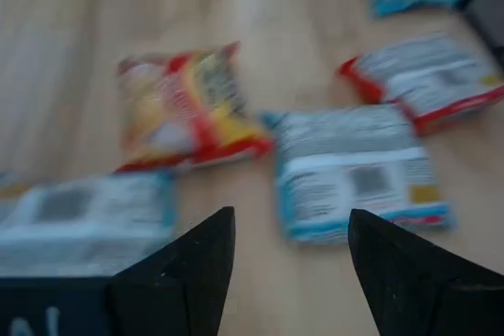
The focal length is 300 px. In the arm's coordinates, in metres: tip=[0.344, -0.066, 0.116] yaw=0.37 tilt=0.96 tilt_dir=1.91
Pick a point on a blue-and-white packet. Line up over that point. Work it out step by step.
Blue-and-white packet: at (355, 182)
Going straight down, the gripper lands at: (276, 301)
Gap right in the picture ≈ 0.056 m
Gap up in the picture ≈ 0.074 m
Picture right, in the arm's axes = (cos(yaw), sin(yaw)) = (cos(0.37), sin(0.37)) = (0.932, 0.362)
Picture up, in the arm's axes = (-sin(yaw), cos(yaw)) = (-0.362, 0.932)
Move = gap right * picture right + gap up * picture up = 0.056 * (0.932, 0.362) + 0.074 * (-0.362, 0.932) = (0.025, 0.089) m
Goal = tip + move = (0.344, -0.066) + (0.025, 0.089) = (0.369, 0.023) m
Distance to move = sqrt(0.025^2 + 0.089^2) = 0.092 m
Lined up before moving (within 0.02 m)? 0.092 >= 0.02, so no
